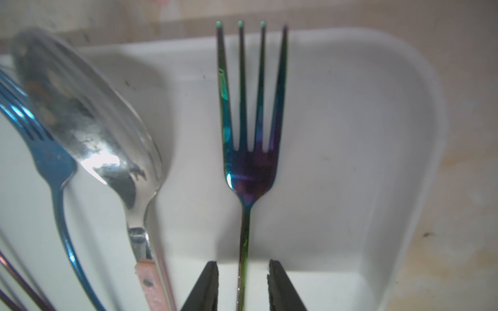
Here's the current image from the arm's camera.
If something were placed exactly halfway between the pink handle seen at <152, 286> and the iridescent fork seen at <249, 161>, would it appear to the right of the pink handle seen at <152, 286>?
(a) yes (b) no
(a) yes
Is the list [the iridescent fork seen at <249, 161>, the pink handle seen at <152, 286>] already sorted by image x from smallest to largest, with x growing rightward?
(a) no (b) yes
(a) no
